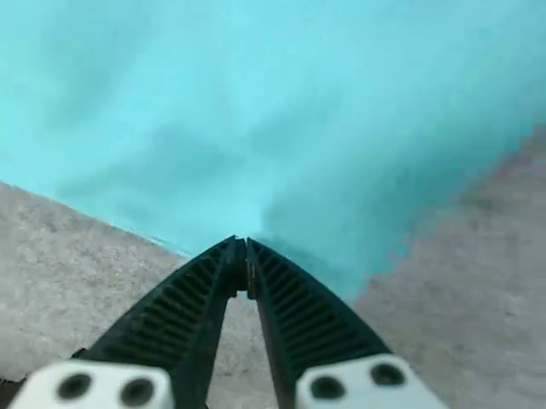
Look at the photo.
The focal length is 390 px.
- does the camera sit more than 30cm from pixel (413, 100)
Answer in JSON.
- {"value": false}
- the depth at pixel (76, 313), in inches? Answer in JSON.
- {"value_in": 8.2}
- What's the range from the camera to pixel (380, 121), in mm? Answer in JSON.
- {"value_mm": 137}
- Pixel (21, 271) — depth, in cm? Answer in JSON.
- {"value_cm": 19.4}
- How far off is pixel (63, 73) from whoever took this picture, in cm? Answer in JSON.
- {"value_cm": 13.8}
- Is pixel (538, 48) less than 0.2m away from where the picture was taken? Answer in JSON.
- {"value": true}
